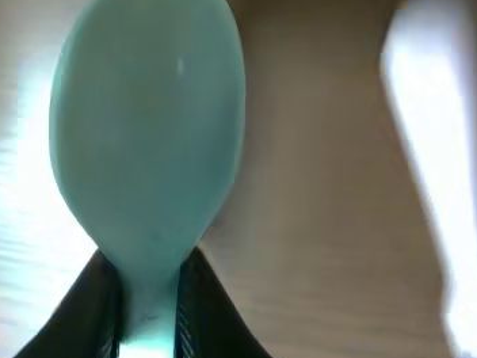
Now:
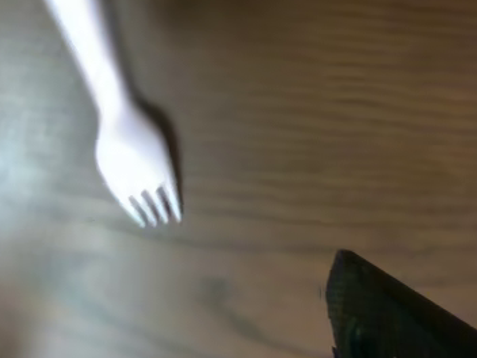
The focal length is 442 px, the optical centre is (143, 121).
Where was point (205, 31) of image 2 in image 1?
out of view
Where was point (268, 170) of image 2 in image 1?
out of view
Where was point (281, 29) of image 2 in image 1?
out of view
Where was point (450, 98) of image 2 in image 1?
out of view
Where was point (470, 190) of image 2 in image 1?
out of view
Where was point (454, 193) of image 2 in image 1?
out of view
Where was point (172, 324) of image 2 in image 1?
out of view
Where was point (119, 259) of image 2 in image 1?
out of view
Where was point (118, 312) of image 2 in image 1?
out of view
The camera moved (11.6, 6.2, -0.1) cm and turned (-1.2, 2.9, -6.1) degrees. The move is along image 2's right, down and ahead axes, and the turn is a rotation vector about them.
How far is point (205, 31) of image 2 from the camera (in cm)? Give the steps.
Match in image 1: out of view, so can't triangulate
Estimated depth ≈ 15.4 cm
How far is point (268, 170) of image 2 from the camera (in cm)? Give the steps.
Match in image 1: out of view, so can't triangulate
Estimated depth ≈ 17.3 cm
